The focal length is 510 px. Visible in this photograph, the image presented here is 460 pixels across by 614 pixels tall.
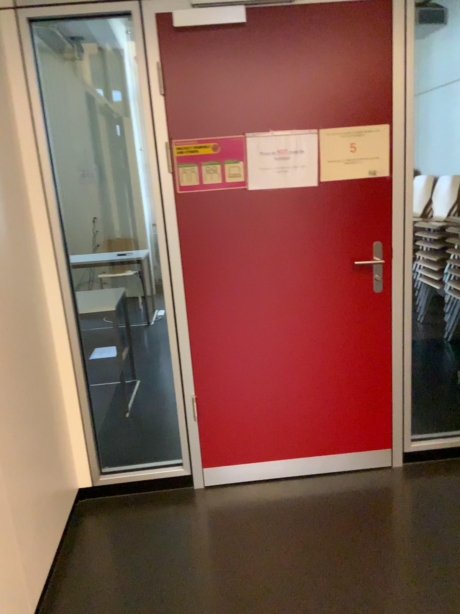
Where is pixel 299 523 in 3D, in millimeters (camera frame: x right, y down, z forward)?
(298, 941, 2150)

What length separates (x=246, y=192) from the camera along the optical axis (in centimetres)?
216

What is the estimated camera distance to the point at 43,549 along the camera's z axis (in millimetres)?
1909

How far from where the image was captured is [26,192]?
200cm

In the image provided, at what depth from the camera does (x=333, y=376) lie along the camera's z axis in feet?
7.86

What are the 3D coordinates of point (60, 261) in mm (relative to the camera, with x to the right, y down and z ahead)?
(-739, -169, 2221)

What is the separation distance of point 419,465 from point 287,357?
88 centimetres

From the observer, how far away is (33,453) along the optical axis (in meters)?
1.88

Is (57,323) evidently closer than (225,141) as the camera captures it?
No

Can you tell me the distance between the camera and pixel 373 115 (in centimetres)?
212

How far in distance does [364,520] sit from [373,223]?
127 centimetres

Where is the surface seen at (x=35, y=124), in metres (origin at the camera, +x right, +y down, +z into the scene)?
(-0.76, -0.69, 2.01)

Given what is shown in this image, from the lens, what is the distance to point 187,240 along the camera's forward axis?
2199 millimetres

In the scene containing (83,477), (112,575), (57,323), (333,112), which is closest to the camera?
(112,575)

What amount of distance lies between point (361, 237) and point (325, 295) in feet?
0.98

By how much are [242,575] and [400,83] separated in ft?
6.71

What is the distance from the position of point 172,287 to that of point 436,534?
1.47 m

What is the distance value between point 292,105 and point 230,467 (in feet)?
5.49

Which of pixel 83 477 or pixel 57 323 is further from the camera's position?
pixel 83 477

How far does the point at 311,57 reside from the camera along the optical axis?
81.0 inches

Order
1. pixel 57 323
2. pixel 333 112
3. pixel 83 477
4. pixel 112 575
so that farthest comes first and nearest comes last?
pixel 83 477
pixel 57 323
pixel 333 112
pixel 112 575

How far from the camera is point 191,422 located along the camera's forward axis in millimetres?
2383

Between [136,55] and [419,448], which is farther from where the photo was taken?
[419,448]
